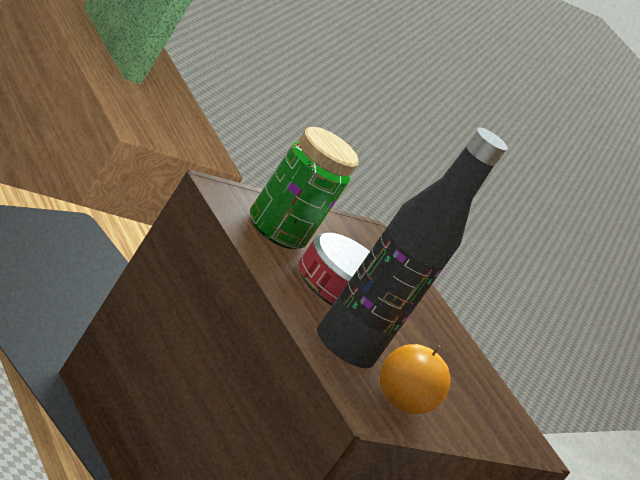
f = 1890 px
depth of the bottle at pixel column 407, row 258
159cm.
Is the camera more than 200cm away from the jar at pixel column 303, row 188?
No.
What's the camera depth reading for point column 429, row 442?
160cm.
Between the jar at pixel column 303, row 188 and the bottle at pixel column 407, row 258, how far is it?
17cm.
